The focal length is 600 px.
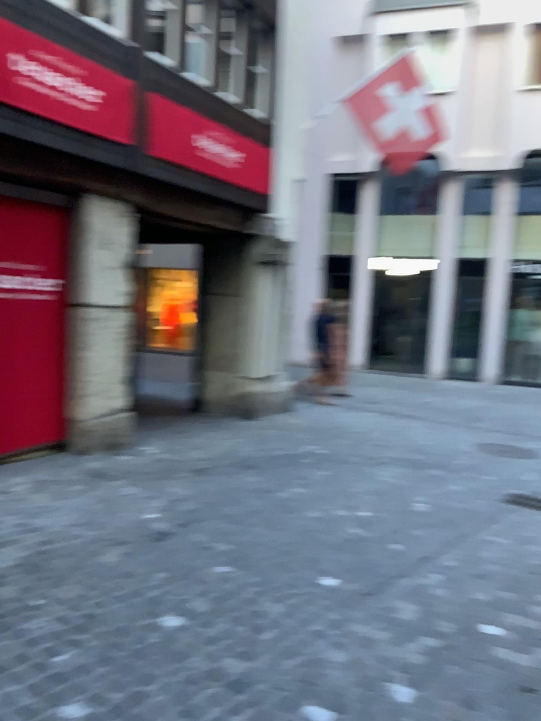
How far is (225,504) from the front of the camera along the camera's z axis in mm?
4363

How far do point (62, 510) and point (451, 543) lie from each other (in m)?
2.55

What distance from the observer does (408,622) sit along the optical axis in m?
2.84

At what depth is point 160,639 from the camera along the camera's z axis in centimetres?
248

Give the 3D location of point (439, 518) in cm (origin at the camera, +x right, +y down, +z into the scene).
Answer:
(127, 124, 451)

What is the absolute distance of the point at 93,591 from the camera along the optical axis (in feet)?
9.32

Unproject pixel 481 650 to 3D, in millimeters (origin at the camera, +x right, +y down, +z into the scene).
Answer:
(922, 1295, 2627)

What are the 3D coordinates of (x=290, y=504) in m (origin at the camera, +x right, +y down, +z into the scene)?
(0.16, 1.13, 4.52)

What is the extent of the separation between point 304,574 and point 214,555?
52 centimetres

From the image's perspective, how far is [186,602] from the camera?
2812mm

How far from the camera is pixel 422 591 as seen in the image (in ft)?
10.5

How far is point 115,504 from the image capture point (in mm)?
4113

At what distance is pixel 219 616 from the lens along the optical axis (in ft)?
8.91

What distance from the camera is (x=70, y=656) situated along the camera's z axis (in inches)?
91.0
